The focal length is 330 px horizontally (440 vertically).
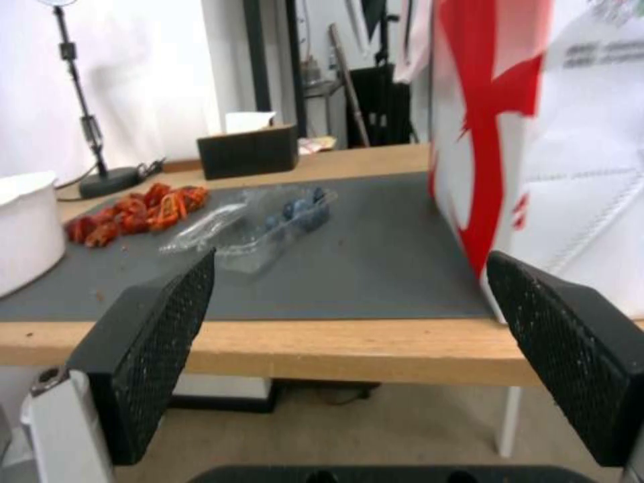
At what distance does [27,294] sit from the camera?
0.429 m

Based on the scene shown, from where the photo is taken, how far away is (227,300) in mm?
360

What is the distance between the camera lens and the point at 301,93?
1.467 meters

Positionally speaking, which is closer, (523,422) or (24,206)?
(24,206)

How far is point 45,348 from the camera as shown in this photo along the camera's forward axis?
337 mm

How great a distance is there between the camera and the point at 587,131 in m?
0.219

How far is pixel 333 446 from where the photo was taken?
113.2 cm

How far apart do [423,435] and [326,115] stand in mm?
1374

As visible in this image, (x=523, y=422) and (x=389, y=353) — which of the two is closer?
(x=389, y=353)

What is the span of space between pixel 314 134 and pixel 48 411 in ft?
6.442

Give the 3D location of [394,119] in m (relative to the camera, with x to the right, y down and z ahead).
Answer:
(0.466, -0.647, 2.176)

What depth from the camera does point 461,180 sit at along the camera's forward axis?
32.9cm

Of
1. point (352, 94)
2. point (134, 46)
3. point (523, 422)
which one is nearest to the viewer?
point (134, 46)

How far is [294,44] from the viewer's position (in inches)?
54.59

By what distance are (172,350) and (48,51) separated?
1212 millimetres

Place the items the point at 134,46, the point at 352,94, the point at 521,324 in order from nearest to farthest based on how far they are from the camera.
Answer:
1. the point at 521,324
2. the point at 134,46
3. the point at 352,94

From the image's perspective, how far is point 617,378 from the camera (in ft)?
0.221

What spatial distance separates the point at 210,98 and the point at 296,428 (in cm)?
89.1

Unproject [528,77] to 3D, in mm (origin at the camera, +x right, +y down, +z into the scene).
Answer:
(135, -85, 214)

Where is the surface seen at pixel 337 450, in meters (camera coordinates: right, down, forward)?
(0.045, 0.519, 1.117)

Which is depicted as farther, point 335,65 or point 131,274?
point 335,65

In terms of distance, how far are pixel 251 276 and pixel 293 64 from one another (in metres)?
1.173

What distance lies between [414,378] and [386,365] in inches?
0.91
